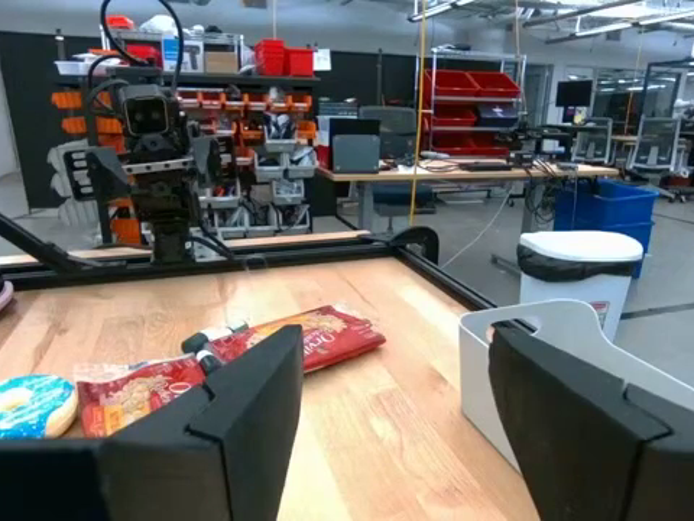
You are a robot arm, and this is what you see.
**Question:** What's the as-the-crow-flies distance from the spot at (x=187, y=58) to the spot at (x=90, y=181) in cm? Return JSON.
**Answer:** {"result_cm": 191.5}

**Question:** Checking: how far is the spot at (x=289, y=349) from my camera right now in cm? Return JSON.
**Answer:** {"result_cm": 9.1}

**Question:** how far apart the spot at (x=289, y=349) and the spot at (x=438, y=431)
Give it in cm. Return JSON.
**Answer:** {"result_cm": 31.5}

